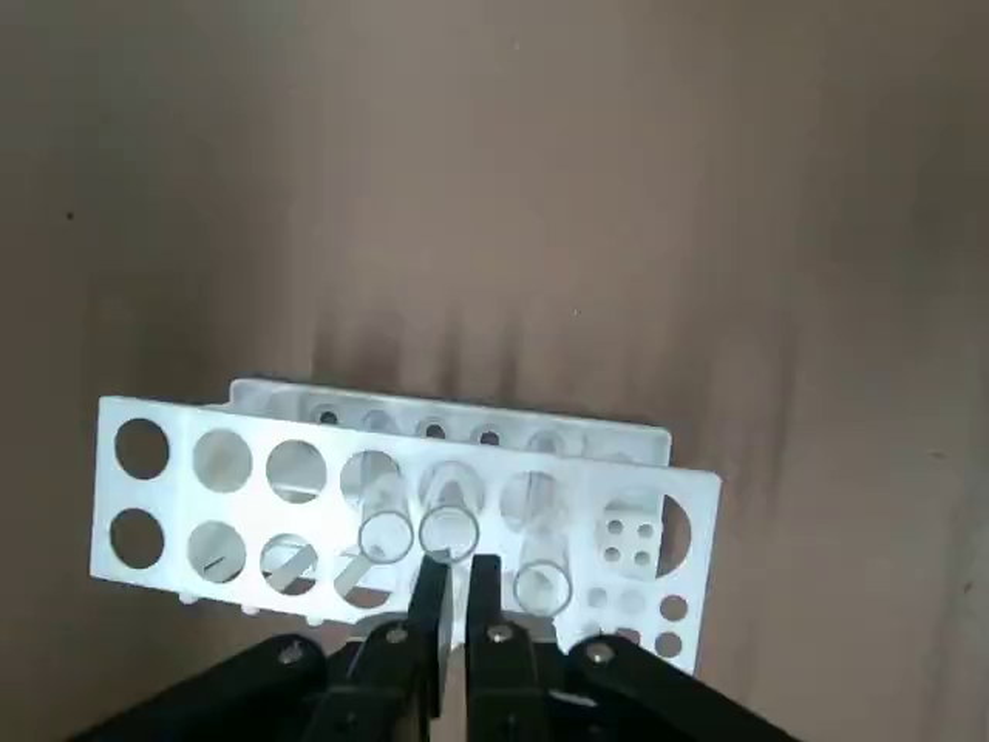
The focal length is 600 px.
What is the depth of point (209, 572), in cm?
21.8
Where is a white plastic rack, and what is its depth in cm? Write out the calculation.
Location: (232, 462)
Edges: (96, 475), (709, 554)
Span in pixels = sqrt((709 - 96)**2 + (554 - 475)**2) = 618 px
Actual span ~ 21.8 cm
Distance = focal length * actual span / span in pixels = 600 * 21.8 / 618 = 21.2 cm
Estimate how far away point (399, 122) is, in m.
0.292
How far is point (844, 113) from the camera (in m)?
0.269
